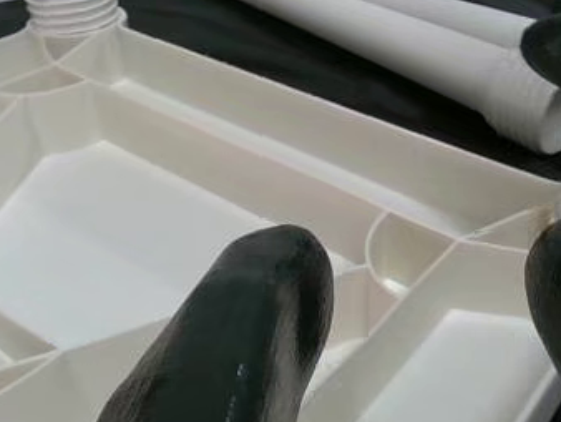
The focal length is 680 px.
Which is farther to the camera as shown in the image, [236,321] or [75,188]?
[75,188]

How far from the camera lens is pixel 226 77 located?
34.3 centimetres

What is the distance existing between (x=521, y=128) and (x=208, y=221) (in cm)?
15.0

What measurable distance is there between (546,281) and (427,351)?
0.412 ft

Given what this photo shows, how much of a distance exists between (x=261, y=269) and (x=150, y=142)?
255mm

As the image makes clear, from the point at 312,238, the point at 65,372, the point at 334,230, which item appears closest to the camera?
the point at 312,238

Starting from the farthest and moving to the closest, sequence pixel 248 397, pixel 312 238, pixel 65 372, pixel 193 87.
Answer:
pixel 193 87, pixel 65 372, pixel 312 238, pixel 248 397

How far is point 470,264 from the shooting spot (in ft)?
0.725

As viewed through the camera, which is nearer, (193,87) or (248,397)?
(248,397)

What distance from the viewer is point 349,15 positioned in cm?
40.5

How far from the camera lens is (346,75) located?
0.415 meters

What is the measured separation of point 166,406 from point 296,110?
10.36 inches

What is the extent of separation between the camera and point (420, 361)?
207 mm

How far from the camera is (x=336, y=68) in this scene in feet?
1.385

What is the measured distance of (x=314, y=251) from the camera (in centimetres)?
9.4

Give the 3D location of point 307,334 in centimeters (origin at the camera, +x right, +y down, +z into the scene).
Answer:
(0.4, 1.6, 8.9)

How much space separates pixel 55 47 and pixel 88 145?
88 millimetres

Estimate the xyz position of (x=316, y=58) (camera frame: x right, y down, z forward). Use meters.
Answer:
(0.024, -0.098, 0.434)

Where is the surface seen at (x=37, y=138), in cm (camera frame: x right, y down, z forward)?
(-11.1, -3.4, 33.0)

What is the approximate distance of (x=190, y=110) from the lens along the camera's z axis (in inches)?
14.40

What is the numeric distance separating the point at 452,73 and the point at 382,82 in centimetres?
7.1

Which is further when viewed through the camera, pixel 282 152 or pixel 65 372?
pixel 282 152

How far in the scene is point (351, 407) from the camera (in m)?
0.188
